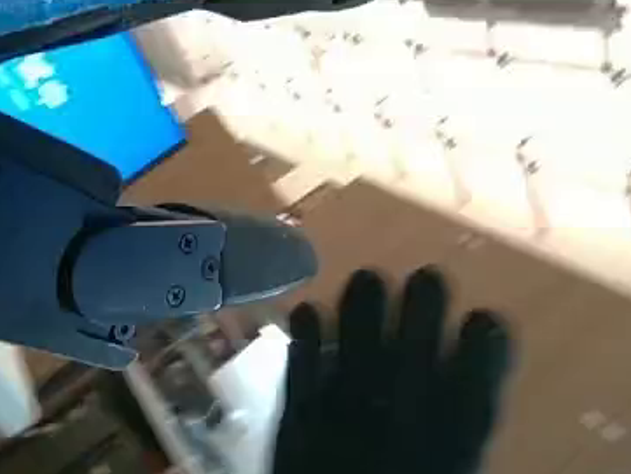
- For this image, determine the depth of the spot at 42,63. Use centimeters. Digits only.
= 94.3
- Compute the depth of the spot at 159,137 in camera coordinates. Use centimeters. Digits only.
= 116.3
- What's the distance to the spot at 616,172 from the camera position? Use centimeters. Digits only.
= 318.6
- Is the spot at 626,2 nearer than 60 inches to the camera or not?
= nope
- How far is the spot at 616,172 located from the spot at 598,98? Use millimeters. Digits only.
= 356
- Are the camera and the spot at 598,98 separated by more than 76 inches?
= yep
